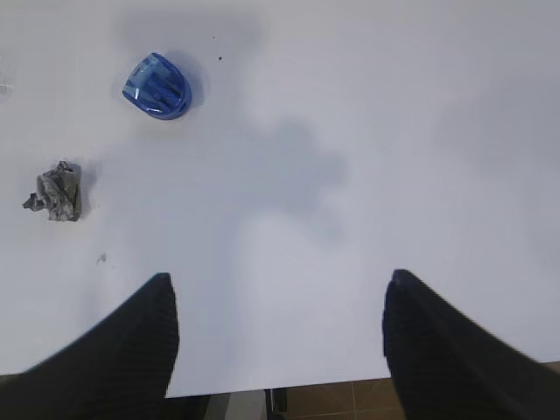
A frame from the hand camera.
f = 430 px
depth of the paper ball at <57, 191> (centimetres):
27.5
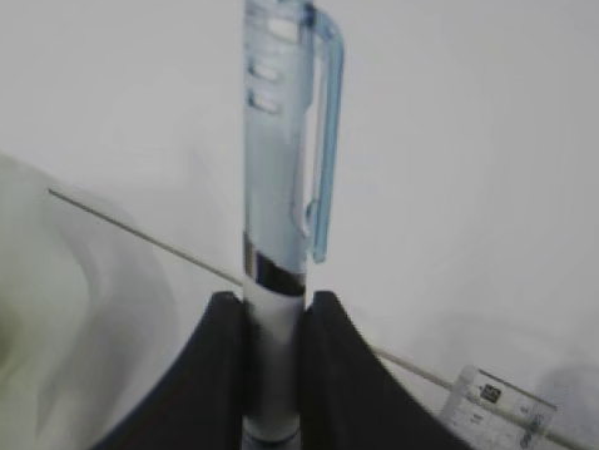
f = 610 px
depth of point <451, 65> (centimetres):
50.8
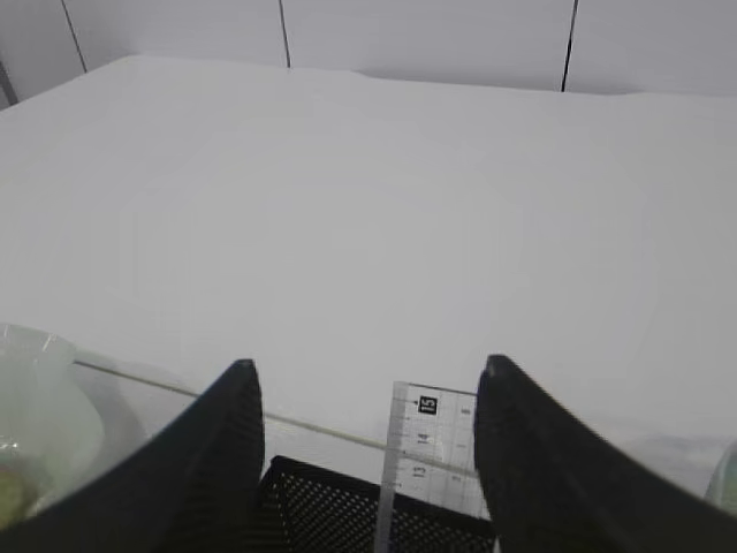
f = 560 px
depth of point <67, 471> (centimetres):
27.4
